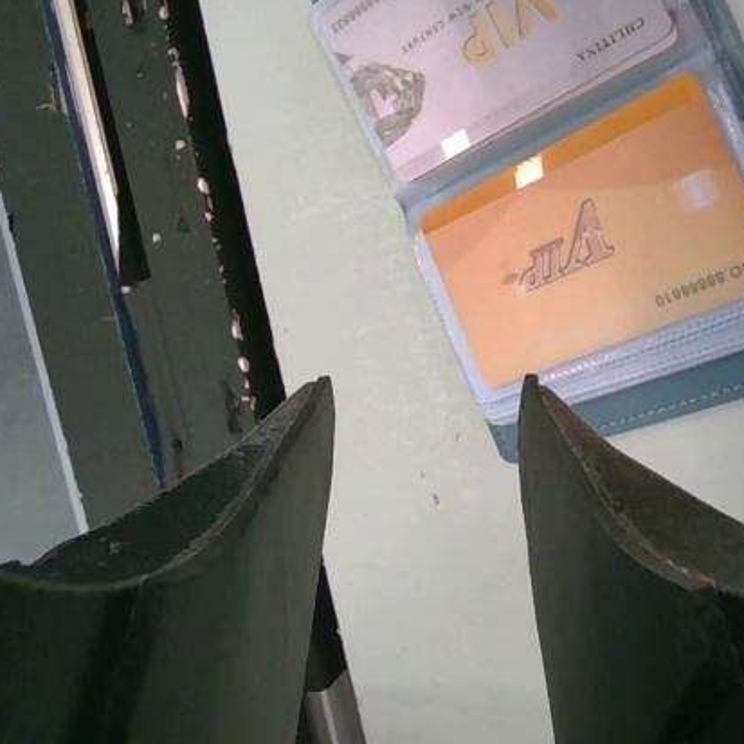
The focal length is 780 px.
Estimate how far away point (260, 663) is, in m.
0.083
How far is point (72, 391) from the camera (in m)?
0.339
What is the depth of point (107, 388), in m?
0.327
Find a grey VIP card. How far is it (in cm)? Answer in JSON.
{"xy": [501, 9], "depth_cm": 20.0}
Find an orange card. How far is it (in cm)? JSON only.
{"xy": [602, 244], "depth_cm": 20.0}
